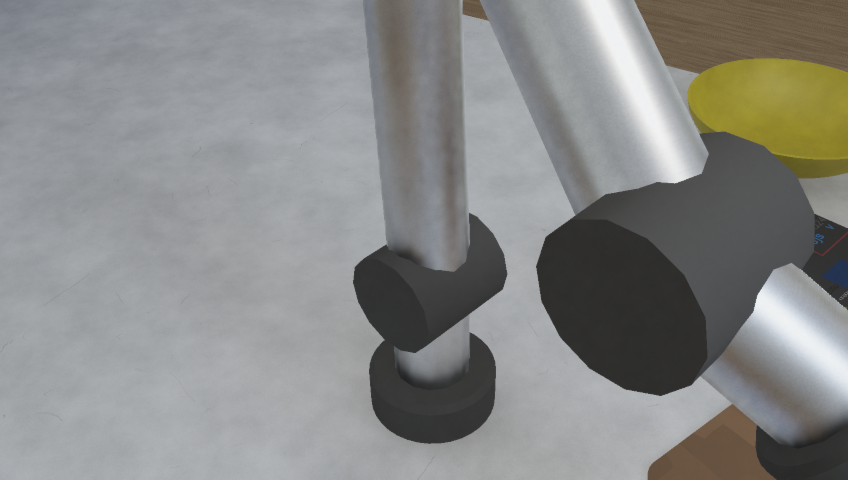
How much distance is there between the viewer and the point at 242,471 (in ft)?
1.841

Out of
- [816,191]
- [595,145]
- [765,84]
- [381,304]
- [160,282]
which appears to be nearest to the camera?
[595,145]

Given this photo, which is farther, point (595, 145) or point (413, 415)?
point (413, 415)

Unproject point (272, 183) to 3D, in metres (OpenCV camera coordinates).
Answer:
(-0.139, -0.052, 0.819)

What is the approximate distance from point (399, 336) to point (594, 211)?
27.1 centimetres

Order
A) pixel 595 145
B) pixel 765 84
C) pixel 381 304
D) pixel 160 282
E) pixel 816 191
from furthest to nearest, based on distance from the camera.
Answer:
pixel 765 84, pixel 816 191, pixel 160 282, pixel 381 304, pixel 595 145

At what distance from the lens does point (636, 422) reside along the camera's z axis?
586 mm

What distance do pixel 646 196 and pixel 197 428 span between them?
408 millimetres

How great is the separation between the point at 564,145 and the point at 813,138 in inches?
25.51

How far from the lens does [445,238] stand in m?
0.497

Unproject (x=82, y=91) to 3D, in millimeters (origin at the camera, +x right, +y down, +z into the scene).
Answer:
(-372, -162, 971)

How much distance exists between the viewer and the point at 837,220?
2.478 feet

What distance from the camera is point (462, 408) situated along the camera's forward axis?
0.557m

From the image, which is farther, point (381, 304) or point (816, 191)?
point (816, 191)

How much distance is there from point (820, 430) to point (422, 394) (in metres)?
0.308

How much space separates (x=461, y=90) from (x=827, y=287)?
1.200 feet

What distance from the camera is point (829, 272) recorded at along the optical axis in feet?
2.222

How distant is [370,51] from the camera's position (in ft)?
1.456

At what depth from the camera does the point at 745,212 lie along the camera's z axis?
27.5 centimetres

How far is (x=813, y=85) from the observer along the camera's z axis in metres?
0.881

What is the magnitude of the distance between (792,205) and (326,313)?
44.0 centimetres

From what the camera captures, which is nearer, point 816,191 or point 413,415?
point 413,415

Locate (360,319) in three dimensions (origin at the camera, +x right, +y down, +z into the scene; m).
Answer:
(-0.048, 0.060, 0.671)
